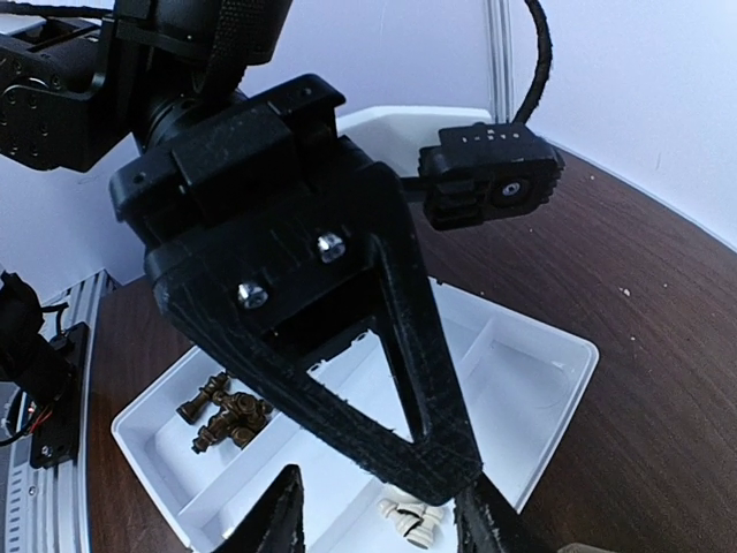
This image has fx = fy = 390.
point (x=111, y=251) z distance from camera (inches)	20
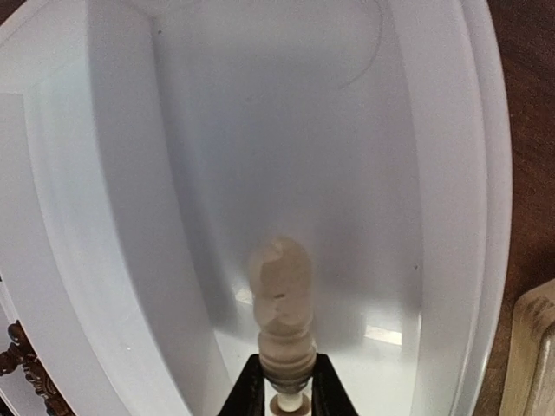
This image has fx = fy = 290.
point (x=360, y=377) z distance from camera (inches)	4
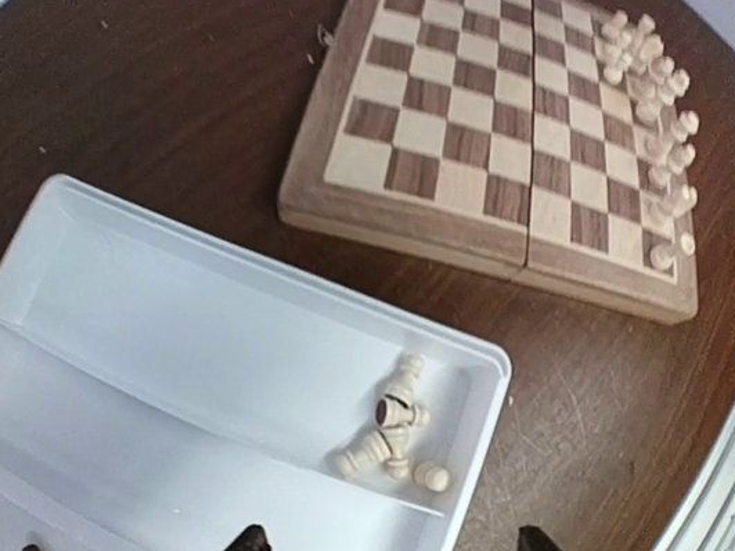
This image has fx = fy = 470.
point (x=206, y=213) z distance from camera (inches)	10
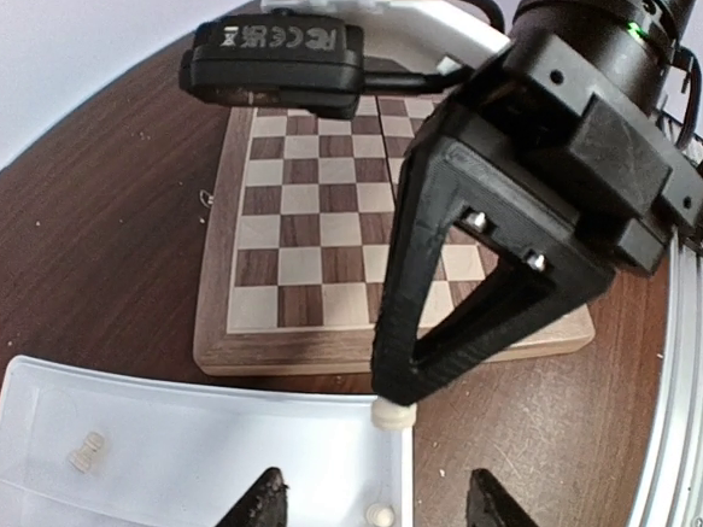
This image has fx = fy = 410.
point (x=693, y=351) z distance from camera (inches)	11
